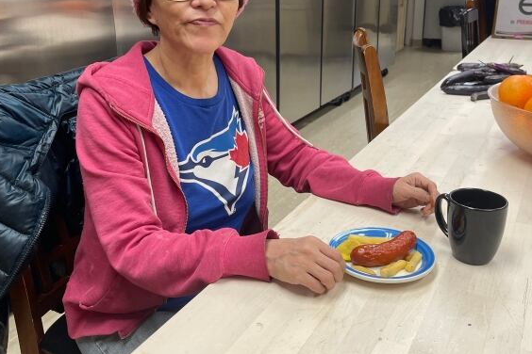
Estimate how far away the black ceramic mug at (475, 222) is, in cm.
85.3
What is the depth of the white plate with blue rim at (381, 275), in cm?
85.5
